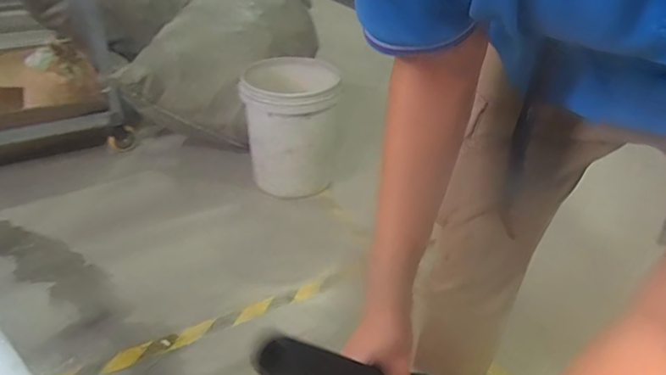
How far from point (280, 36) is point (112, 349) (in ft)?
4.21

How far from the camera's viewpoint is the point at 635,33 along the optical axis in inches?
11.02

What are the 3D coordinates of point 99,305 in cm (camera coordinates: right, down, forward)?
(-60.6, 30.7, 127.7)

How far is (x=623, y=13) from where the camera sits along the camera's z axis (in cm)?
26.9

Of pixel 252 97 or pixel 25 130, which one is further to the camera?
pixel 25 130

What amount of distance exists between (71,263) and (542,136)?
1319 mm

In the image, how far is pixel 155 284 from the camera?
1.35 metres

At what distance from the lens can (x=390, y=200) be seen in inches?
17.88

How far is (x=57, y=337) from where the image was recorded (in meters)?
1.18

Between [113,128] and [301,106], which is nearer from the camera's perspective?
[301,106]

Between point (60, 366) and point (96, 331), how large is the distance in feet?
0.34

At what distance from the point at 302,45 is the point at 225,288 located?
108.7 centimetres

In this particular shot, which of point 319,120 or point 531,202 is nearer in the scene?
point 531,202

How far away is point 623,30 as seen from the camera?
282 mm

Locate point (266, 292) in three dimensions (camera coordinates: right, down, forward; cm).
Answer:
(-19.1, 30.0, 141.2)

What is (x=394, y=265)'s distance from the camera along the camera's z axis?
17.62 inches

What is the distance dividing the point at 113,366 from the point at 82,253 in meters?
0.46

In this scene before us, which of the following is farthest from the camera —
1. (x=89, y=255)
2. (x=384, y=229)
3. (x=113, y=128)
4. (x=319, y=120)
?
(x=113, y=128)

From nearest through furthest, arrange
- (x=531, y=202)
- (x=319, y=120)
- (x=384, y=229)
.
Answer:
(x=384, y=229)
(x=531, y=202)
(x=319, y=120)

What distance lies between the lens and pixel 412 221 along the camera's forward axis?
1.497 ft

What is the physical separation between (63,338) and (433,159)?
1102 millimetres

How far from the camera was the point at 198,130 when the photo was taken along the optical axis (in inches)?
69.13

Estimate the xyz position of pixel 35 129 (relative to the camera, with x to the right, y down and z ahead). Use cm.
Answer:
(-105.1, -20.5, 173.5)
